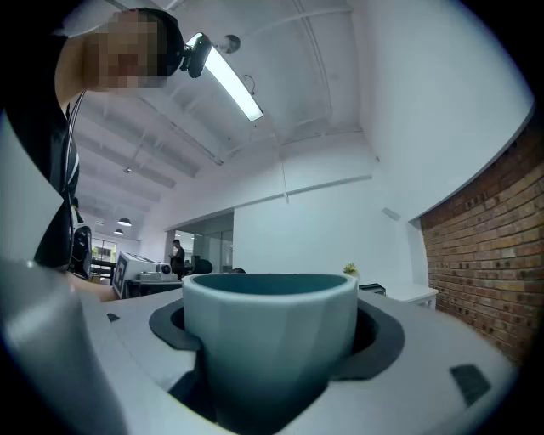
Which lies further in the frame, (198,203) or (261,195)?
(198,203)

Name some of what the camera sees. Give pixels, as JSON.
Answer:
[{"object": "cup", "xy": [270, 361]}]

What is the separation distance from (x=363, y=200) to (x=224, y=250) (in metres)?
4.238

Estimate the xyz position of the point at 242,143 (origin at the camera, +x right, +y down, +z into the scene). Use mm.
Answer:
(-604, -1548, 2347)

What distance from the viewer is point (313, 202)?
1.689 metres

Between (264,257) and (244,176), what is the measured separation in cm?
152.1

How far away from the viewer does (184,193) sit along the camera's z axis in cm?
337.5

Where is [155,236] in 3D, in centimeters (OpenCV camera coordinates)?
(-488.1, 72.4, 421.4)

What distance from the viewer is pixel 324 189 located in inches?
65.44

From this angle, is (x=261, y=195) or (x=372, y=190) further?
(x=261, y=195)

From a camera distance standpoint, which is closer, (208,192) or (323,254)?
(323,254)

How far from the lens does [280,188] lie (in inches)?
75.26

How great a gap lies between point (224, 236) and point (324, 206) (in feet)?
12.325

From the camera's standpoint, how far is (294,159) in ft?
6.321

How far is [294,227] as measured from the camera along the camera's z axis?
5.670 ft

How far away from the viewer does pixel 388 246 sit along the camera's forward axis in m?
1.147

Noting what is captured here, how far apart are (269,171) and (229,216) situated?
1498mm

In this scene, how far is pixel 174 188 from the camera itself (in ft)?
12.837
